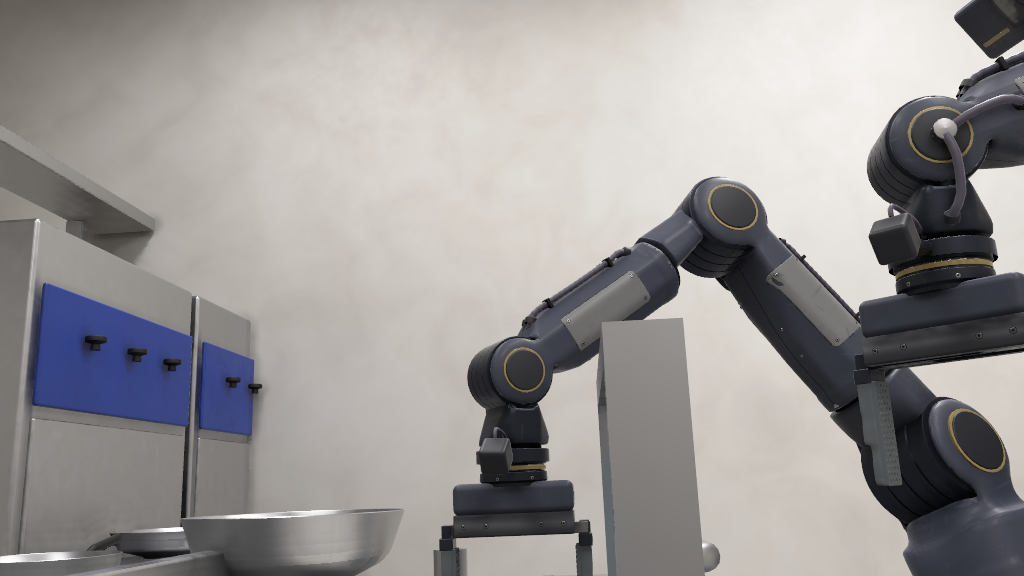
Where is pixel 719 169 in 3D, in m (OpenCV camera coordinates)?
(0.931, -0.532, 3.798)

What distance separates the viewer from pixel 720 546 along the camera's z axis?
343.9 centimetres

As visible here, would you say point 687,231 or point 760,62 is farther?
point 760,62

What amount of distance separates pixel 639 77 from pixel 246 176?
6.233 ft

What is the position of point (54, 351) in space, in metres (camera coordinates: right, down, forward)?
(-1.270, 0.176, 2.348)

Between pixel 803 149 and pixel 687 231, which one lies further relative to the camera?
pixel 803 149

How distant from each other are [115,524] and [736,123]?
2.953 meters

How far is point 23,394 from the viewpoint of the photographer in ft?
7.363

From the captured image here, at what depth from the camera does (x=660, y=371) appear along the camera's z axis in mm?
414

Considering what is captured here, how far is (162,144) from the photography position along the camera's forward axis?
13.339 feet

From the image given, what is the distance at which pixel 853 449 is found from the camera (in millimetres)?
3479

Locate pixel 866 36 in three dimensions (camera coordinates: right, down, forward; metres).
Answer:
(1.625, -1.153, 3.880)

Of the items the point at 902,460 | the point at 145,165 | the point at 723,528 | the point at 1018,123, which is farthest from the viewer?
the point at 145,165

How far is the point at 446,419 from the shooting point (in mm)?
3651

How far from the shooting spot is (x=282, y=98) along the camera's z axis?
4.066 m

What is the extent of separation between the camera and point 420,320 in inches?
148.03

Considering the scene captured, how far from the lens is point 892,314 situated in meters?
0.600

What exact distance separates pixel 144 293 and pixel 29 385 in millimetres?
677

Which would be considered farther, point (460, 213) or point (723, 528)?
point (460, 213)

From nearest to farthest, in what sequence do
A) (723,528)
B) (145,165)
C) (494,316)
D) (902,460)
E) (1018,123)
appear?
(1018,123), (902,460), (723,528), (494,316), (145,165)

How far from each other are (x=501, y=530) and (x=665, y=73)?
345.5cm

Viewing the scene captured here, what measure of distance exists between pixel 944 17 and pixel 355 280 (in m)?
2.942

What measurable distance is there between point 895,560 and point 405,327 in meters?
2.232
